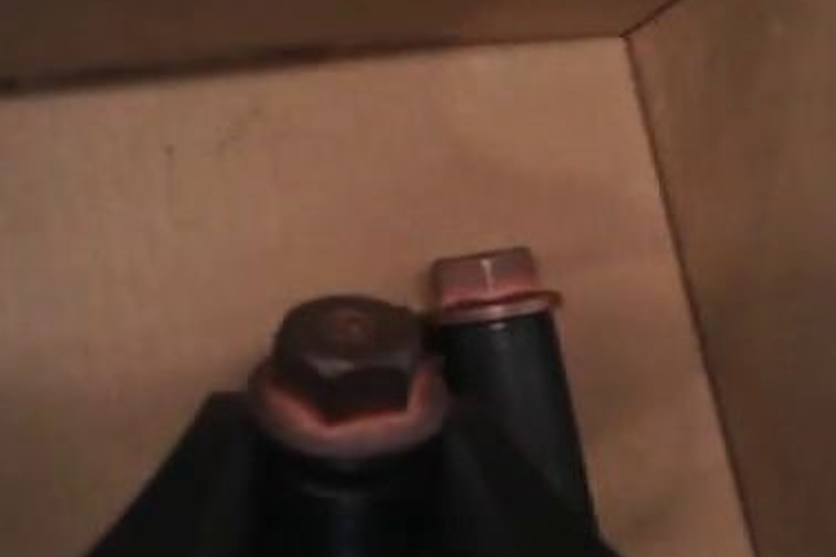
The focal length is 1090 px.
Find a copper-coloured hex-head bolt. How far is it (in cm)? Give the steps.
Pixel: (348, 385)
Edge pixels: (253, 377), (439, 377)
Apparent size = 439 − 253 = 186 px
True size ≈ 1.7 cm
Distance from the camera = focal length × true size ÷ apparent size = 1090 × 1.7 ÷ 186 = 10.0 cm
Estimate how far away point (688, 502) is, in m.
0.162
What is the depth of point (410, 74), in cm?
16.4
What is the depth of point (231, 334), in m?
0.148
